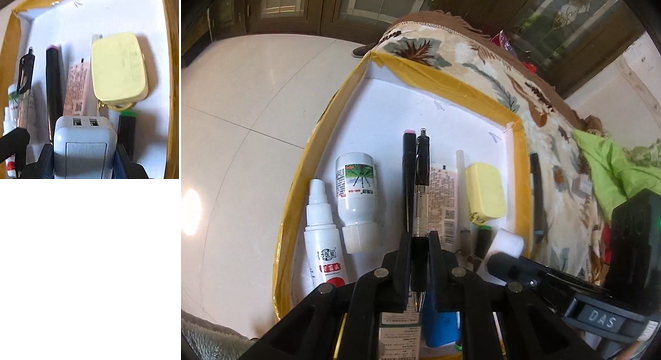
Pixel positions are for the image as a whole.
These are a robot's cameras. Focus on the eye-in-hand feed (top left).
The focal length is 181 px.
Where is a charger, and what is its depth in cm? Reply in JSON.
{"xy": [83, 152], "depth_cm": 10.7}
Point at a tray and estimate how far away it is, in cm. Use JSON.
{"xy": [171, 79], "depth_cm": 10.3}
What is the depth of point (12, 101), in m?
0.21
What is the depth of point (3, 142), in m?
0.14
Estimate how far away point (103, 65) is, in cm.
15.2
